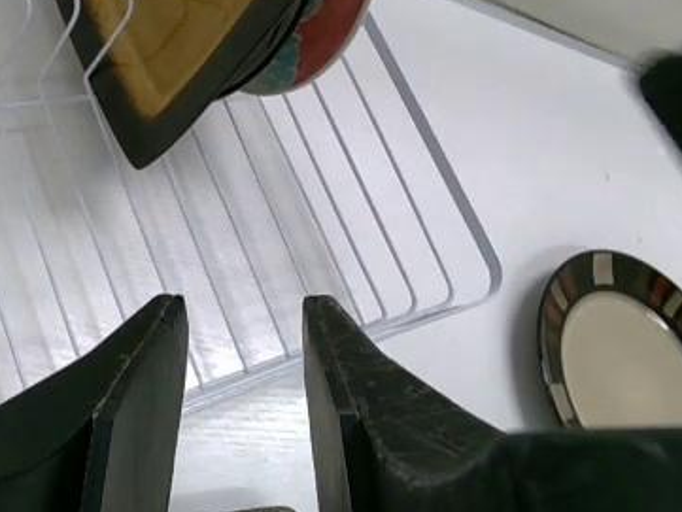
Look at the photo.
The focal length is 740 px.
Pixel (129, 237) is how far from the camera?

Close to 17.1 inches.

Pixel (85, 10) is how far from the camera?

Close to 16.9 inches.

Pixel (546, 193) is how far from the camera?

Close to 25.9 inches.

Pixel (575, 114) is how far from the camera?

Close to 28.8 inches.

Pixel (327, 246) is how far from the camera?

Close to 20.2 inches.

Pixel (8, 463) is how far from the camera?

Close to 2.5 inches.

